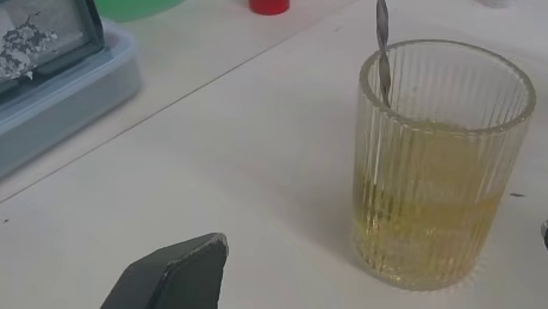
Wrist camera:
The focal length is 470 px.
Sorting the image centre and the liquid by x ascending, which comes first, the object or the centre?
the centre
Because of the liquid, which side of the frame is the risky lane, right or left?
right
